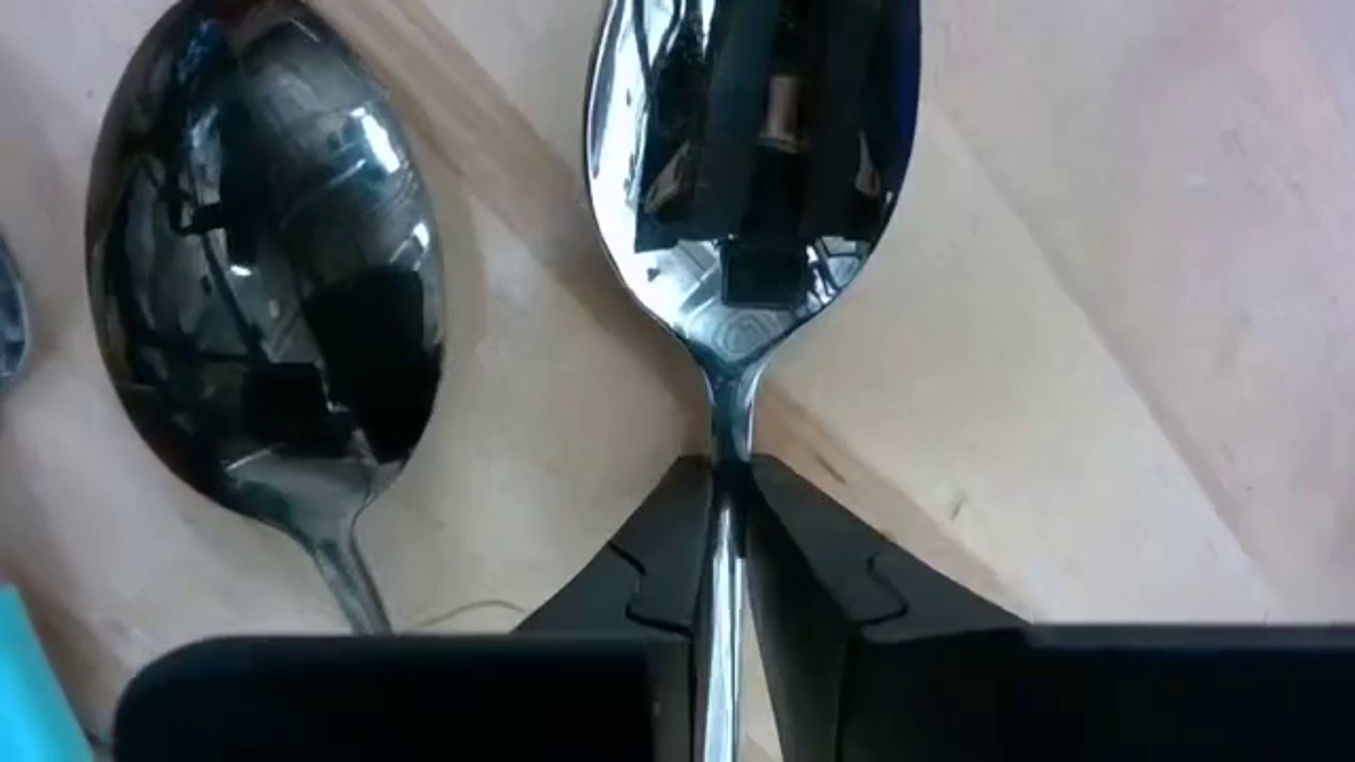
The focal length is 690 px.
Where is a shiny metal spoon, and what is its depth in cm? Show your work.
Pixel: (265, 263)
Edge pixels: (94, 316), (441, 316)
Apparent size = 441 − 94 = 347 px
Actual size ≈ 4.3 cm
Distance = focal length × actual size / apparent size = 690 × 4.3 / 347 = 8.6 cm
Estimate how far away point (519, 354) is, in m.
0.103
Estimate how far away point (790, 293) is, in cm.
9.2
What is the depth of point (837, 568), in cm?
7.1
